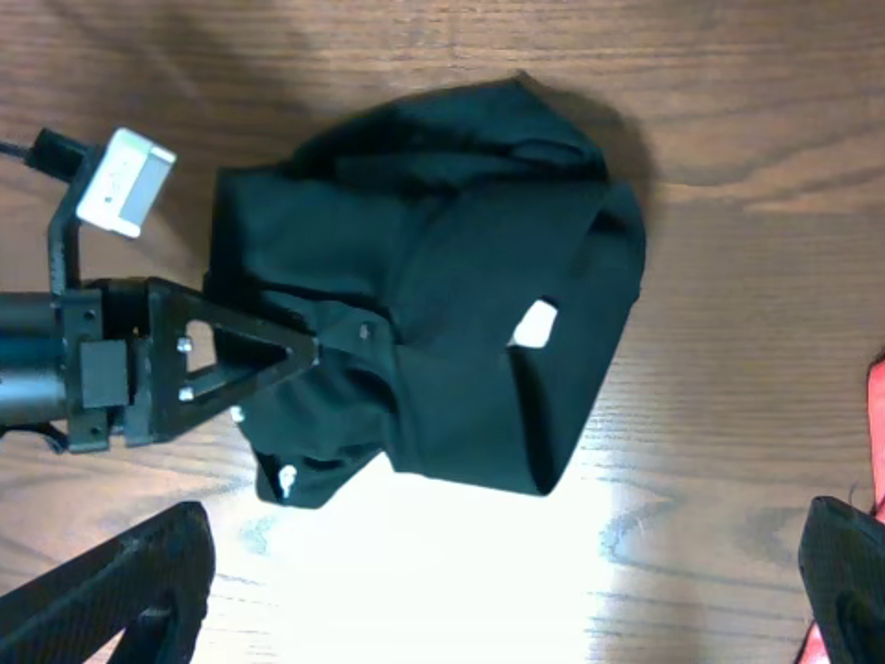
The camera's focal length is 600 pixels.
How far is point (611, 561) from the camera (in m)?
0.386
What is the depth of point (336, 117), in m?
0.352
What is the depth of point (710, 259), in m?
0.347
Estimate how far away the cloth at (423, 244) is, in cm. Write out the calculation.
Actual span ≈ 21.8 cm
Edges: (415, 98), (437, 475)
Span in pixels = √((437 − 415)² + (475 − 98)²) = 378 px
Depth = focal length × actual span / span in pixels = 600 × 21.8 / 378 = 34.6 cm
